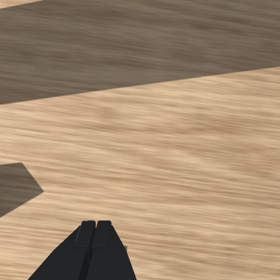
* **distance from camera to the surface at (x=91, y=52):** 21.6 centimeters
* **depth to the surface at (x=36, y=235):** 25.9 centimeters
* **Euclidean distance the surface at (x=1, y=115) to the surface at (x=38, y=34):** 7.5 centimeters
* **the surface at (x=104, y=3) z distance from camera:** 20.6 centimeters
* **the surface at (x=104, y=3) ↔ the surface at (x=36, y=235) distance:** 21.8 centimeters
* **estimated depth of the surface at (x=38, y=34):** 21.2 centimeters
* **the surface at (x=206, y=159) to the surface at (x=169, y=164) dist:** 3.4 centimeters
